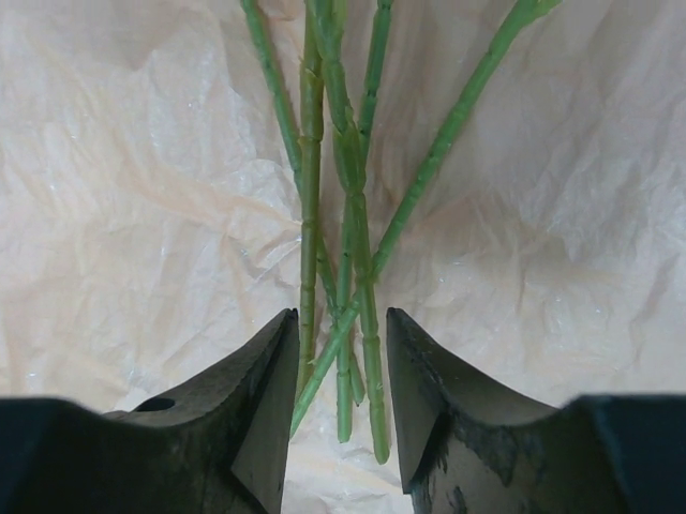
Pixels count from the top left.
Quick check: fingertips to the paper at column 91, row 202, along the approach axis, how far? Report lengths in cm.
6.5cm

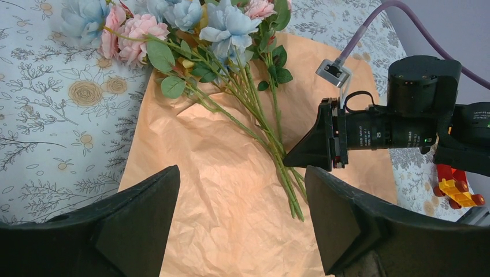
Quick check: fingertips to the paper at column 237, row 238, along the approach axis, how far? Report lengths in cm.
4.4cm

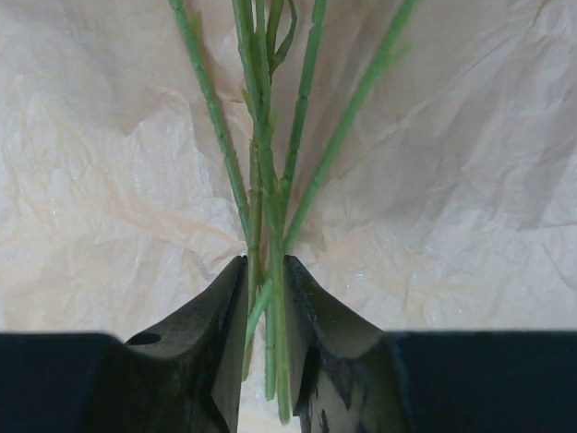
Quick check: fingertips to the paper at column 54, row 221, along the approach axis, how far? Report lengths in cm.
6.4cm

